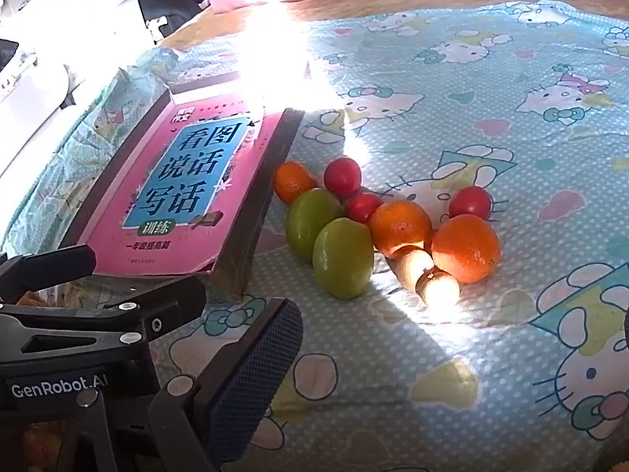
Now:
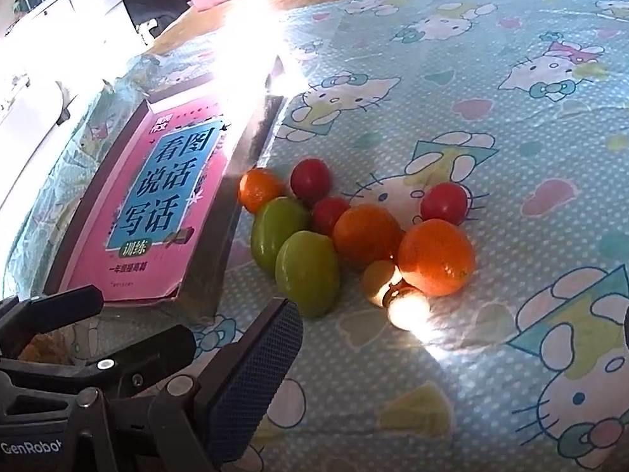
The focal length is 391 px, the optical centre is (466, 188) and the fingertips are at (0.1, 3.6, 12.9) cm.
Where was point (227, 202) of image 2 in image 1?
[258, 192]
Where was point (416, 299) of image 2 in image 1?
[450, 282]
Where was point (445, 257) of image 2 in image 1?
[478, 246]
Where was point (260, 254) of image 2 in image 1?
[296, 239]
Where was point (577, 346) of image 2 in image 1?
[589, 327]
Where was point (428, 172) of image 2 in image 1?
[453, 178]
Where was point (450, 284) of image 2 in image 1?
[480, 271]
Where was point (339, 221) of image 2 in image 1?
[375, 213]
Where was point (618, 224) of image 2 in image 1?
[622, 230]
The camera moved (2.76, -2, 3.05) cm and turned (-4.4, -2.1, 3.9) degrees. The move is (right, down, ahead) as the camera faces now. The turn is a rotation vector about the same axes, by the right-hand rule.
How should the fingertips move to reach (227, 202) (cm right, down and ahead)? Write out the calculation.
Match in image 1: (258, 192)
Lens distortion: too large to triangulate
Estimated depth ≈ 25.6 cm
Right of the camera ≈ -18.1 cm
Down from the camera ≈ 1.1 cm
Offset = (right, down, depth) − fingertips = (-18.1, 1.1, 25.6) − (0.1, 3.6, 12.9) = (-18.2, -2.5, 12.7) cm
Between the fingers? no
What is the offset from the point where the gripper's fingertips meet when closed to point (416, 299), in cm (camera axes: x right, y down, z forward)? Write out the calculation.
Match in image 1: (450, 282)
Lens distortion: small
Without the rotation = (450, 282) rotated by (4.4, 2.1, -3.9) degrees = (470, 251)
Parallax in x = 470 − 416 = 54 px
Pixels from centre = 470 − 466 = 4 px
Depth = (focal length × move right − pixels from centre × move ahead) ÷ parallax = (391 × 2.76 − 4 × 3.05) ÷ 54 = (1079.16 − 12.2) ÷ 54 = 1066.96 ÷ 54 = 19.8 cm
Right of the camera ≈ -2.6 cm
Down from the camera ≈ 5.8 cm
Offset = (right, down, depth) − fingertips = (-2.6, 5.8, 19.8) − (0.1, 3.6, 12.9) = (-2.7, 2.2, 6.9) cm
Between the fingers? no
